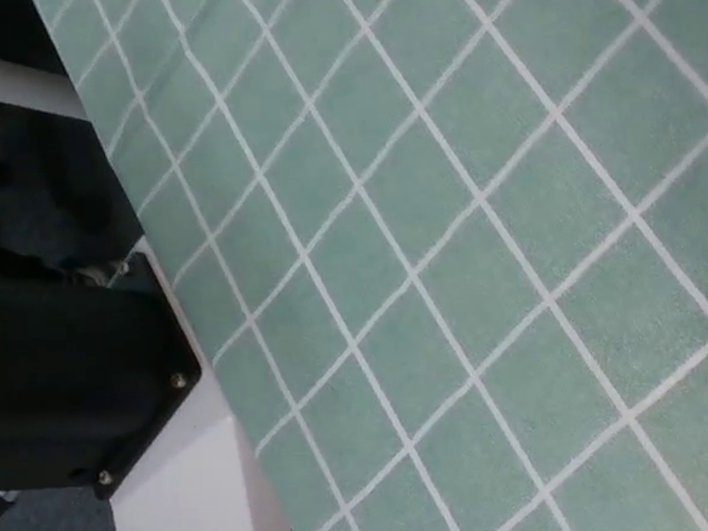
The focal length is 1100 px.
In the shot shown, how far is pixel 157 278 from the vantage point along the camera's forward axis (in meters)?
0.543

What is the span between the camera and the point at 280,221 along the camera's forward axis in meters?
0.476

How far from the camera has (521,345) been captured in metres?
0.370

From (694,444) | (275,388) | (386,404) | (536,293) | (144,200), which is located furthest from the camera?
(144,200)

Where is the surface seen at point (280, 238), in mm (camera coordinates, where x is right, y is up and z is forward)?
(-32, 11, 474)

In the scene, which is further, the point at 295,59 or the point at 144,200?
the point at 144,200

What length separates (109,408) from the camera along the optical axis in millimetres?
492

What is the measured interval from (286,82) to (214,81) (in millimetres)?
54

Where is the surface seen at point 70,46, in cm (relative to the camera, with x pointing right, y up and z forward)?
(-15.9, 12.3, 63.5)

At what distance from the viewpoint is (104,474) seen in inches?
21.21

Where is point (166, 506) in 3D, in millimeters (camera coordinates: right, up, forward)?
(-91, -117, 531)

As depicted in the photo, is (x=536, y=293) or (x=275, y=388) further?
(x=275, y=388)

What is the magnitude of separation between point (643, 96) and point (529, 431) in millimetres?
115

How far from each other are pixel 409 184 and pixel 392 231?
19 millimetres

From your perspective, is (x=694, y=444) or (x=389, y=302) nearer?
(x=694, y=444)

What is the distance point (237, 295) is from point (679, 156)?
222mm

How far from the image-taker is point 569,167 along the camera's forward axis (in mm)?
366

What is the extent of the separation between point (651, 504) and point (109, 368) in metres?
0.258

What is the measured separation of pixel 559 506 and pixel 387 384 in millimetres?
91

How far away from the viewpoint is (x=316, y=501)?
0.435m

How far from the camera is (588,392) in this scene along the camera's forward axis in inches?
13.66

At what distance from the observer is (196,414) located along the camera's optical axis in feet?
1.664

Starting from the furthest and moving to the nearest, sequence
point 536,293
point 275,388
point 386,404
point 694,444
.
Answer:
point 275,388 > point 386,404 > point 536,293 > point 694,444
